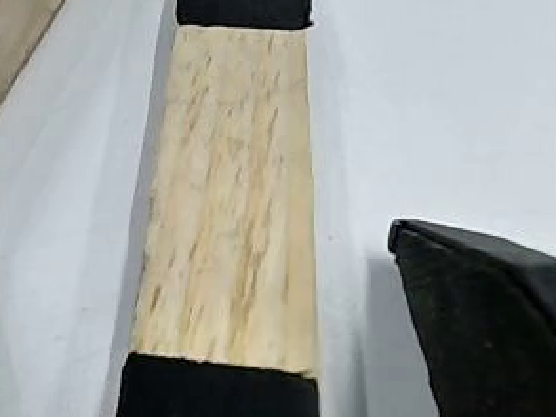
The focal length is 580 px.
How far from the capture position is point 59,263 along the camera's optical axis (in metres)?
0.10

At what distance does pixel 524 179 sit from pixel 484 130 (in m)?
0.01

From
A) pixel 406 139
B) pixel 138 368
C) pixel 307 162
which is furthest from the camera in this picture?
pixel 406 139

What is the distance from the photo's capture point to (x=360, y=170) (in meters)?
0.12

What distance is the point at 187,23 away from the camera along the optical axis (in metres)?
0.11

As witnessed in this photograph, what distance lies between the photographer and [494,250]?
3.17 inches

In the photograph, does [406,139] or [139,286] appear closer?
[139,286]

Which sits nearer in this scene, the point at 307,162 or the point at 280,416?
the point at 280,416

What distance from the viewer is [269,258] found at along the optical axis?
3.45 inches

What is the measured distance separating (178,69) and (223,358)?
0.181 ft

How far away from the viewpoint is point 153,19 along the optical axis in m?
0.14

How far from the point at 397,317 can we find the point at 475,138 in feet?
0.14

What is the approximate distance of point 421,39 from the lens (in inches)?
5.50

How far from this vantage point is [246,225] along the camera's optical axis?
9.0 cm

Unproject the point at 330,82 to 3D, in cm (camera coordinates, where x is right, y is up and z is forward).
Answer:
(1.1, 2.8, 13.1)

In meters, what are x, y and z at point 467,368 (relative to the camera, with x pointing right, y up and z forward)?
(0.024, -0.021, 0.081)

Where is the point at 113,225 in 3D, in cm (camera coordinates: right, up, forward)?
(-3.2, -0.3, 10.8)

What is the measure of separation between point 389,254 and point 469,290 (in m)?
0.03

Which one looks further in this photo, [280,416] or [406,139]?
[406,139]

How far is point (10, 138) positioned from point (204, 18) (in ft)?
0.16

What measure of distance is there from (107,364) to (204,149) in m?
0.04

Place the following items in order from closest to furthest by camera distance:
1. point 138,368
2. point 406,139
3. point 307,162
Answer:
point 138,368 → point 307,162 → point 406,139

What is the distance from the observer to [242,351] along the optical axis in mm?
79
